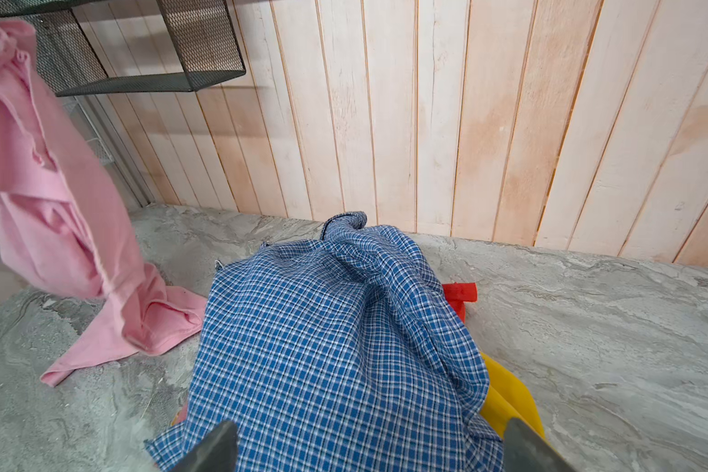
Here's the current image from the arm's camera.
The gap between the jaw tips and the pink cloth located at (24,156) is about 17.2 in.
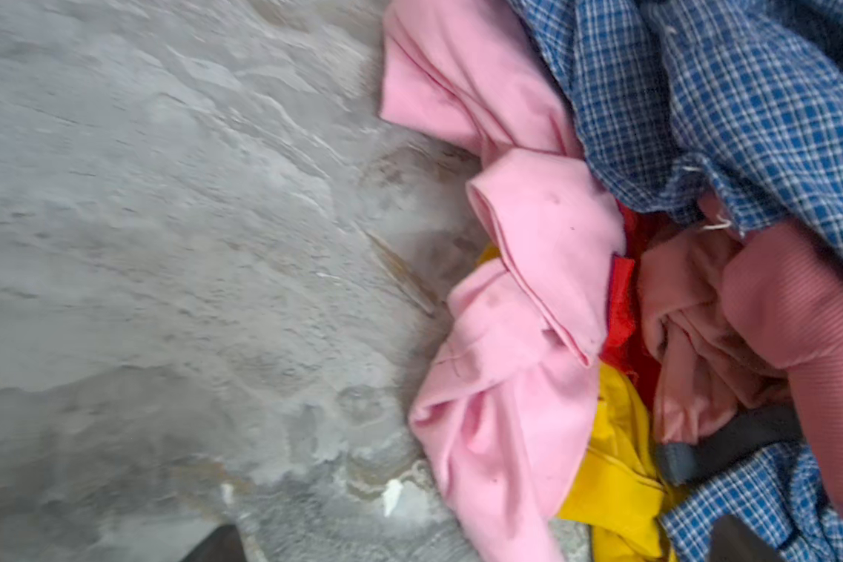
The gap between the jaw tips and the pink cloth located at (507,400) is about 4.8 in.
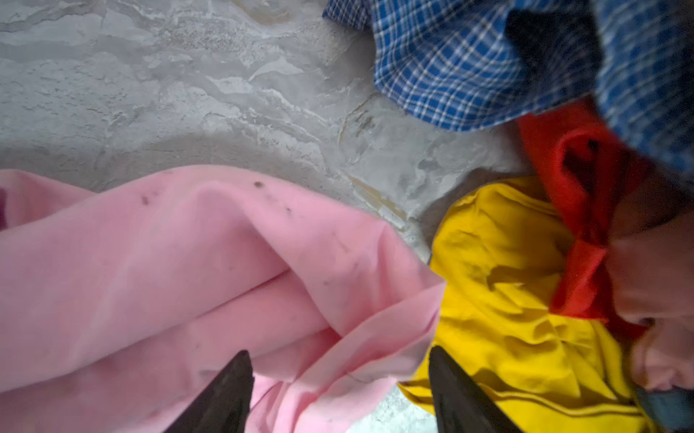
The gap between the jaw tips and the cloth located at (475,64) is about 4.6 in.
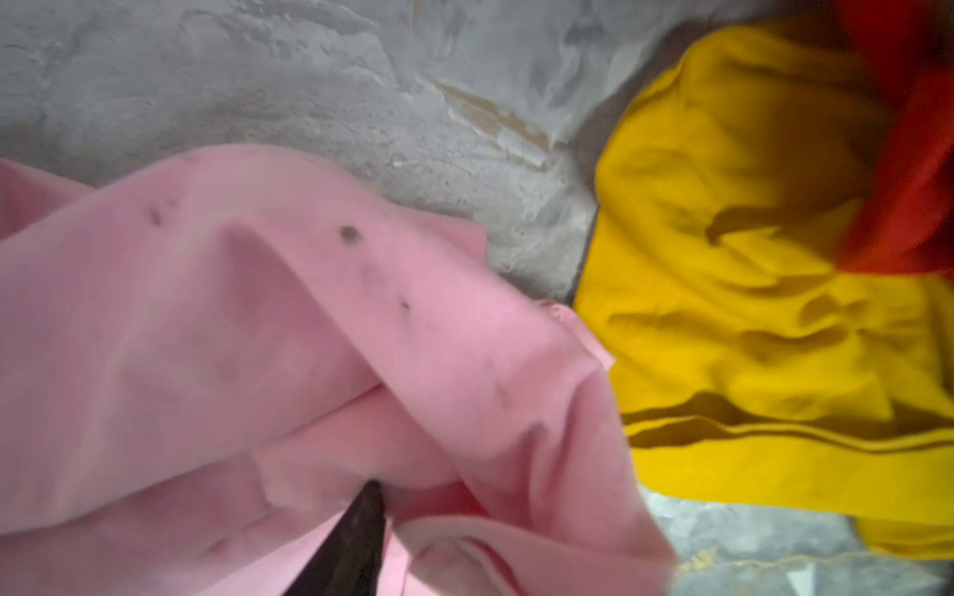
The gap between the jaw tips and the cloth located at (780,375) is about 4.2 in.
